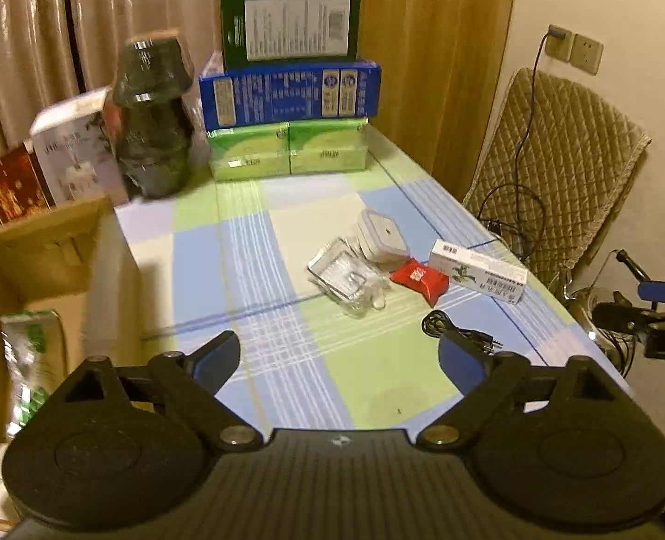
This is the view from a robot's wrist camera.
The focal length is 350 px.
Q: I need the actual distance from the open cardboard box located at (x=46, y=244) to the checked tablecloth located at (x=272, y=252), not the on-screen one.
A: Estimated: 29.9 centimetres.
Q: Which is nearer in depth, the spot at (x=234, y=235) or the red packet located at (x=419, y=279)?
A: That's the red packet located at (x=419, y=279).
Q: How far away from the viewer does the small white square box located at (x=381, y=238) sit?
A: It's about 39.6 centimetres away.
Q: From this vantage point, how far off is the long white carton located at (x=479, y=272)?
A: Maybe 39.0 centimetres.
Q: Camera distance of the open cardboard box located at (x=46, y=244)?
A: About 30.9 centimetres.
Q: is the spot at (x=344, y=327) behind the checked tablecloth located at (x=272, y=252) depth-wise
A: No.
